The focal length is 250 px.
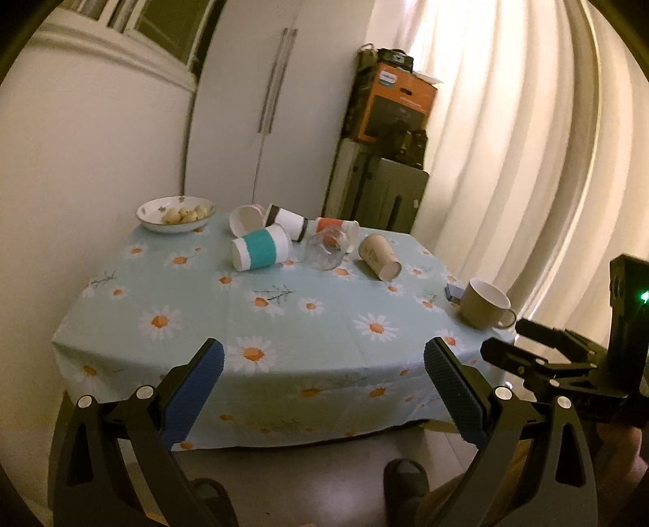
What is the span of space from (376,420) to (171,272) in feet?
1.457

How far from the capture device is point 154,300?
0.294 meters

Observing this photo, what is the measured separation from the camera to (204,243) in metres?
0.463

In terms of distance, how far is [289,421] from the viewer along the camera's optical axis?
1.053ft

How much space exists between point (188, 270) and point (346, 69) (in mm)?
1660

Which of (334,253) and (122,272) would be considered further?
(334,253)

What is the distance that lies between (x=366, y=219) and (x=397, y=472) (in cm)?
121.5

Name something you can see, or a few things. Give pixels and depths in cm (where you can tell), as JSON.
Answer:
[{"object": "black-banded cup", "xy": [286, 221]}, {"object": "teal-banded cup", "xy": [262, 252], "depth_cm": 39.9}, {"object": "orange-banded cup", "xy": [344, 226], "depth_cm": 53.0}, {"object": "daisy tablecloth", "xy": [284, 324], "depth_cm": 32.6}, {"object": "clear glass", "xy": [327, 251]}, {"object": "tan mug", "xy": [483, 304], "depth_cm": 38.1}]

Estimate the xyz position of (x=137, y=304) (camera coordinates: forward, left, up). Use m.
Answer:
(0.275, 0.262, -0.046)

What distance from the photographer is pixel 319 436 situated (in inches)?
15.04

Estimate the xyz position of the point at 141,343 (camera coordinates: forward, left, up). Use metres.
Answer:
(0.228, 0.218, -0.085)

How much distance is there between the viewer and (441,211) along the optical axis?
4.137 feet

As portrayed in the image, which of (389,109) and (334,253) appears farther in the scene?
(389,109)

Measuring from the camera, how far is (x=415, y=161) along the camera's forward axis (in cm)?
125.1

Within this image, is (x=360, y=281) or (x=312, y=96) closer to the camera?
(x=360, y=281)

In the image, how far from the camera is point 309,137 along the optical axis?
4.895 feet

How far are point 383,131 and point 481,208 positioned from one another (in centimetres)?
68.3

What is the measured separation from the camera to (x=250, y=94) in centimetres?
124.2
